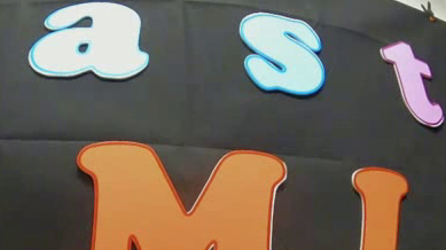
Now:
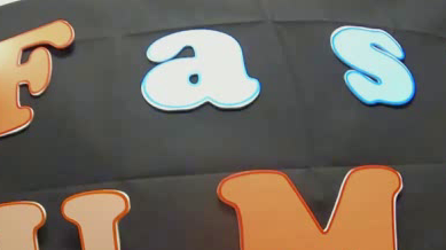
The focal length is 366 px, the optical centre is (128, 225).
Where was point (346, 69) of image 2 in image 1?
[249, 53]
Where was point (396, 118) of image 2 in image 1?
[294, 108]
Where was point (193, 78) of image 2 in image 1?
[82, 47]
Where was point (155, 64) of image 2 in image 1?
[49, 32]
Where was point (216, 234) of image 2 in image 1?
[74, 204]
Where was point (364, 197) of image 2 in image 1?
[238, 183]
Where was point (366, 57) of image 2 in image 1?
[275, 45]
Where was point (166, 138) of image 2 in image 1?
[43, 103]
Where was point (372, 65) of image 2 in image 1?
[279, 53]
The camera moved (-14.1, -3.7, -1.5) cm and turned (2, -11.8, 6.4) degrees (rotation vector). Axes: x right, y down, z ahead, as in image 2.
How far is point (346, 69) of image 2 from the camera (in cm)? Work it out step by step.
Match in image 1: (249, 53)
Lens distortion: too large to triangulate
Depth ≈ 66.4 cm
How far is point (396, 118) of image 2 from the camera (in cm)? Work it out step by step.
Match in image 1: (294, 108)
Lens distortion: too large to triangulate
Depth ≈ 61.8 cm
